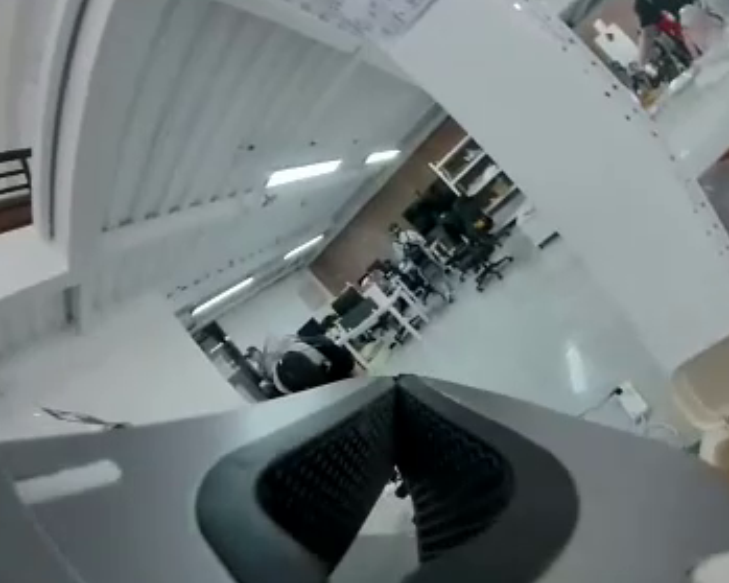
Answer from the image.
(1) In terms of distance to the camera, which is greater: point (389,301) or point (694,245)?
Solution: point (389,301)
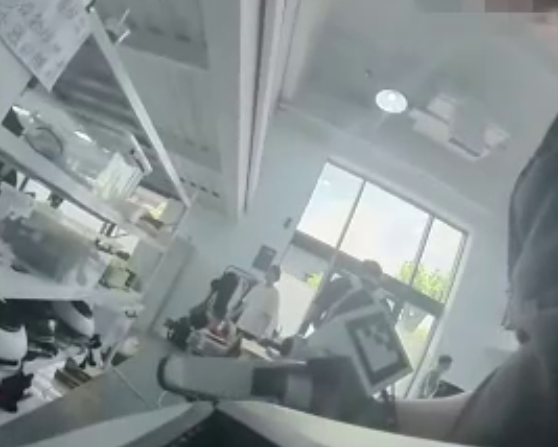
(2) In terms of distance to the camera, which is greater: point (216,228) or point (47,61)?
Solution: point (216,228)
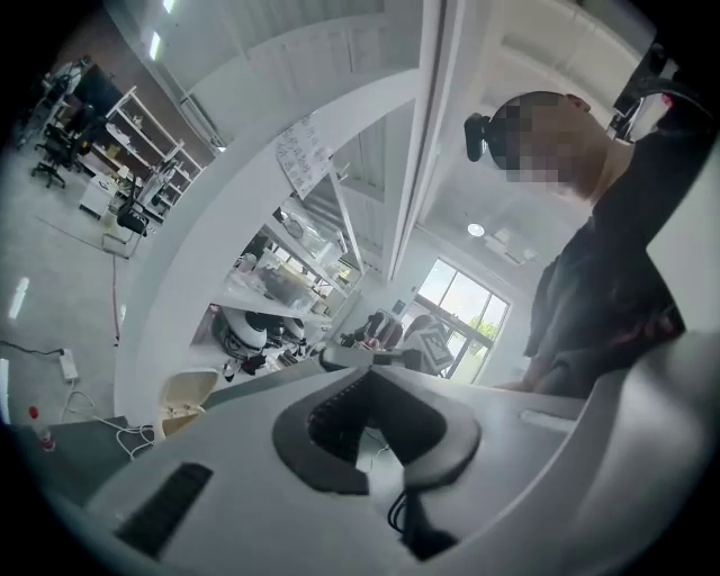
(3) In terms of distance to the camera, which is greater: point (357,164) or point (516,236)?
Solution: point (516,236)
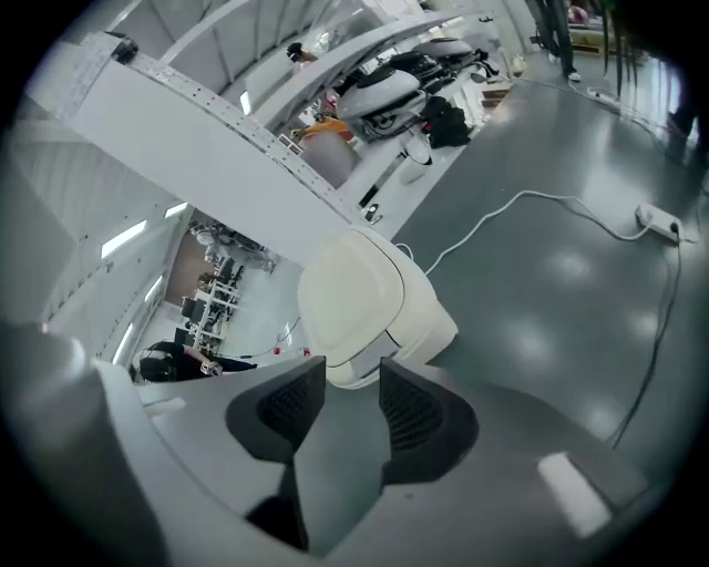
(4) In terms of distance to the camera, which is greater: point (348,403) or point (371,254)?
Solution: point (348,403)
